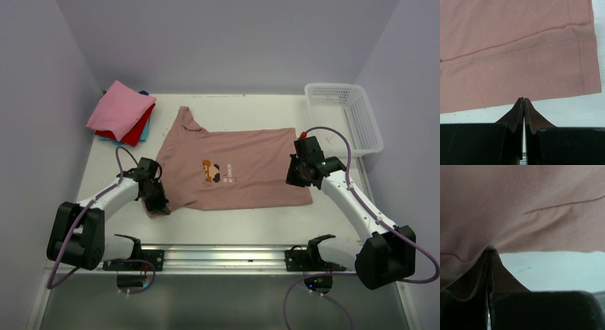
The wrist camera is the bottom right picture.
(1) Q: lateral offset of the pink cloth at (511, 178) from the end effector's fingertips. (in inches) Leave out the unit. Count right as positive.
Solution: 0.6
